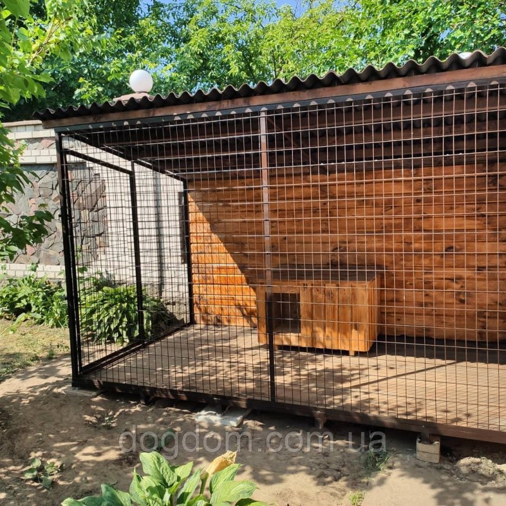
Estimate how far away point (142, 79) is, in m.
4.84
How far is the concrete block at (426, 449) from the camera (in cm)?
320.9
